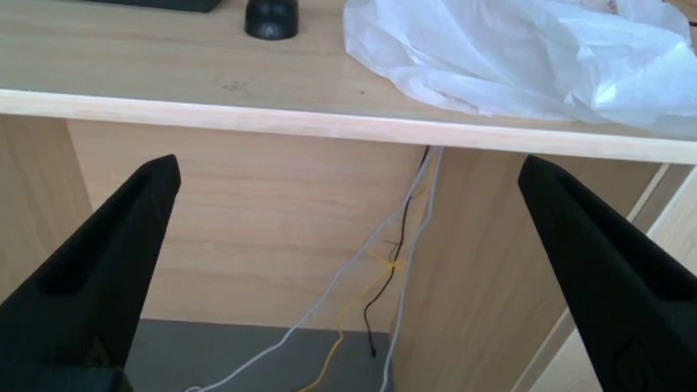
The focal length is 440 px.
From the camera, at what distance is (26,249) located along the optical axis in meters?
0.728

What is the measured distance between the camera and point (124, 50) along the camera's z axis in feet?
1.151

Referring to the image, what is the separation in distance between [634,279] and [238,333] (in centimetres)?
114.7

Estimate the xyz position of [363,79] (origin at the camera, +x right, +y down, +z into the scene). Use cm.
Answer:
(0.9, -9.2, 34.6)

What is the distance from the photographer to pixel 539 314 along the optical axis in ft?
1.671

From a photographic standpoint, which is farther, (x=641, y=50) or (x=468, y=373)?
(x=468, y=373)

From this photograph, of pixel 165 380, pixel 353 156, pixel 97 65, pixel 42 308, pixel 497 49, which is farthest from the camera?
pixel 165 380

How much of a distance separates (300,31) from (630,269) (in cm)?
38.9

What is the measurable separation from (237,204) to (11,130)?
0.417 m

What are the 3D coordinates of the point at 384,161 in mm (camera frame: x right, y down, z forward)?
(64, -66, 858)

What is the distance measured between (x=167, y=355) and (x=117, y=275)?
1.134 metres

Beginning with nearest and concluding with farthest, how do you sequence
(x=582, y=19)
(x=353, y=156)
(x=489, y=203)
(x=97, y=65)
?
(x=582, y=19) < (x=97, y=65) < (x=489, y=203) < (x=353, y=156)

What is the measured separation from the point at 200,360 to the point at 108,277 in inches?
43.87

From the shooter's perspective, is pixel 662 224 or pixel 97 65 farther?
pixel 662 224

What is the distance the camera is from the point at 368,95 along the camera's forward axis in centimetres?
32.6

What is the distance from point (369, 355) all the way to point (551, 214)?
109.2cm

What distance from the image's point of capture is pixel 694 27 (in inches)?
21.71

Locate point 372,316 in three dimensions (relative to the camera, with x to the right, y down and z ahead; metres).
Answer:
(0.053, 0.308, 1.130)

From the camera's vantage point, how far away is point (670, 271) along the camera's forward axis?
3.54 inches

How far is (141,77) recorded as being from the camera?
315 mm

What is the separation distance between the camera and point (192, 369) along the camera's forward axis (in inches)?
41.45

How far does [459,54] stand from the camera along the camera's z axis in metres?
0.304

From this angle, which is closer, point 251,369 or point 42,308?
point 42,308
